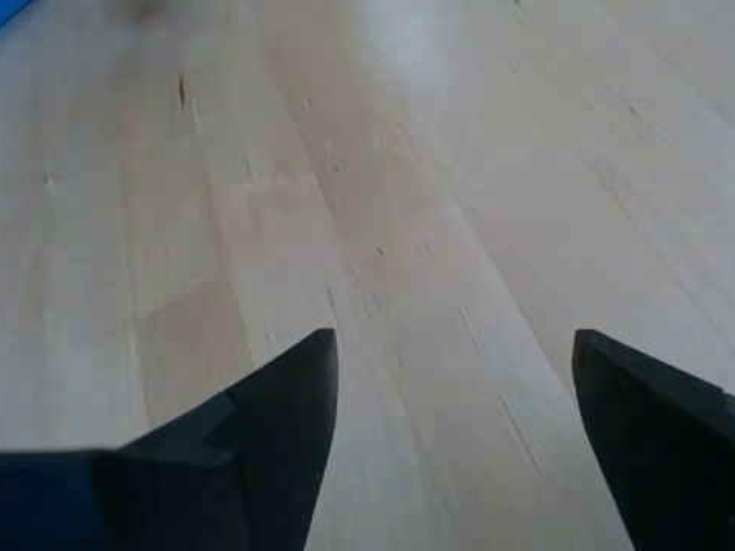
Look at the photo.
**Question:** Is the distance from the camera to the point at x=697, y=386 greater than the distance to the point at x=323, y=135? Format: JSON
**Answer:** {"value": false}

**Question:** Which is farther from the spot the photo was taken from, the point at x=538, y=392 or the point at x=182, y=80? Format: JSON
**Answer:** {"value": "point at x=182, y=80"}

**Question:** Compute the depth of the point at x=196, y=436 in camera coordinates. Use m. Format: JSON
**Answer:** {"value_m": 0.06}

**Question:** How much extra distance from the camera does the point at x=147, y=106 have compared with the point at x=665, y=493? Use m. Format: JSON
**Answer:** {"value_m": 0.21}

